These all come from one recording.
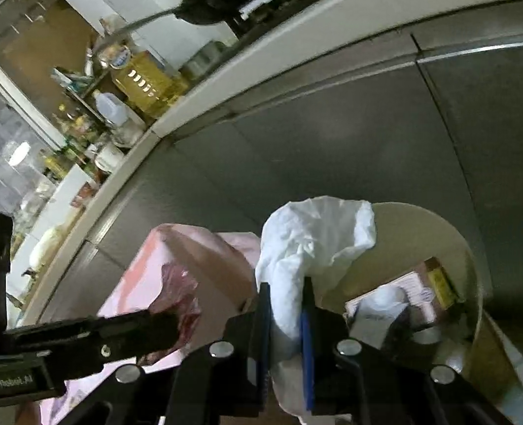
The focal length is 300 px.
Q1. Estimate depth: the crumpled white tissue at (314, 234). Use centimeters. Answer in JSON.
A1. {"value_cm": 12.3}

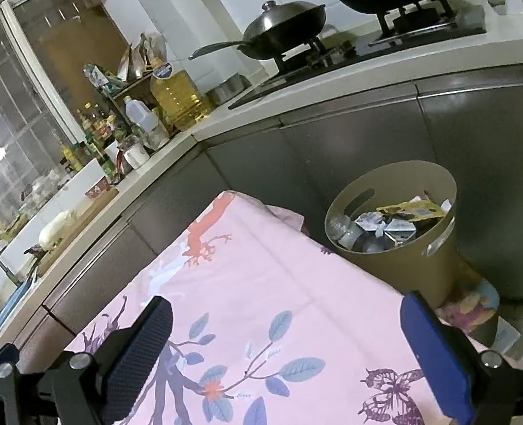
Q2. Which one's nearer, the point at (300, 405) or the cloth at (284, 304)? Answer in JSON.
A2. {"value": "point at (300, 405)"}

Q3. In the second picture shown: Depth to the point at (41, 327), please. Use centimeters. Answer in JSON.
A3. {"value_cm": 67.9}

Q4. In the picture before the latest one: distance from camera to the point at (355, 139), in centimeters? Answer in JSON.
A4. {"value_cm": 36.2}

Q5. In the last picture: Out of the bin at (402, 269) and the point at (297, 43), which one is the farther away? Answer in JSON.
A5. {"value": "point at (297, 43)"}

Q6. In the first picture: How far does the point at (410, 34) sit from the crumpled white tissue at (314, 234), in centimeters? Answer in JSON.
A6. {"value_cm": 20.5}

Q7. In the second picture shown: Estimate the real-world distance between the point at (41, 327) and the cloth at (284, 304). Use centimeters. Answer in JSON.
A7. {"value_cm": 79.4}

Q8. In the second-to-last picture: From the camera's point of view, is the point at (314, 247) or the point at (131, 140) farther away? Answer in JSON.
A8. {"value": "point at (131, 140)"}

